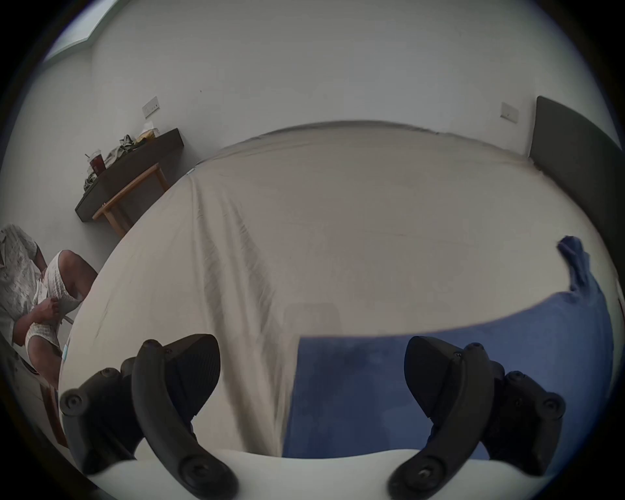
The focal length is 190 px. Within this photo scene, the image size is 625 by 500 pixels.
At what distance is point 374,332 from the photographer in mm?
142

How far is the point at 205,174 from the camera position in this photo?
0.542 m

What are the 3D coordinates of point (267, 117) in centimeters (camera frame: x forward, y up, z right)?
(77.3, 68.5, -23.4)

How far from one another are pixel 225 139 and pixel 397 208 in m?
1.050

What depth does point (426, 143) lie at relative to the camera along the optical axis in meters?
0.498

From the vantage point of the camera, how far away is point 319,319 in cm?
15.9

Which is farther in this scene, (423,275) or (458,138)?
(458,138)

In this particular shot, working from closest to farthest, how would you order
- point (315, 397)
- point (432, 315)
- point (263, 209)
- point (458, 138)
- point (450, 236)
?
point (315, 397)
point (432, 315)
point (450, 236)
point (263, 209)
point (458, 138)

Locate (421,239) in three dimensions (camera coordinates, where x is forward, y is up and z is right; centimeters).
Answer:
(20.6, 1.5, 13.5)

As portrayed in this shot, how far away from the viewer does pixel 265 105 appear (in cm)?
72.4

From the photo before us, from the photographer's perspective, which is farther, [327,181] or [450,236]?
[327,181]

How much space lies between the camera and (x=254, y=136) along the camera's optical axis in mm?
854

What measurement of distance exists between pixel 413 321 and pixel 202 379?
0.161 metres

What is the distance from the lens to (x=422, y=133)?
624 mm

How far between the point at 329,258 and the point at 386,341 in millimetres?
108

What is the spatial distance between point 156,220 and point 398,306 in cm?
57.0

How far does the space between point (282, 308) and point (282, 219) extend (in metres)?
0.144

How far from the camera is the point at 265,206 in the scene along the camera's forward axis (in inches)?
12.06

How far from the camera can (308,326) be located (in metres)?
0.155

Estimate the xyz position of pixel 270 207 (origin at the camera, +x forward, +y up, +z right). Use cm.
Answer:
(30.2, 7.3, -7.1)

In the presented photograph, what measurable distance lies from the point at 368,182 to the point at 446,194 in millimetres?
150

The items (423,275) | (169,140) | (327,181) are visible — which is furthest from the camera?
(169,140)

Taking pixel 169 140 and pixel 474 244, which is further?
pixel 169 140
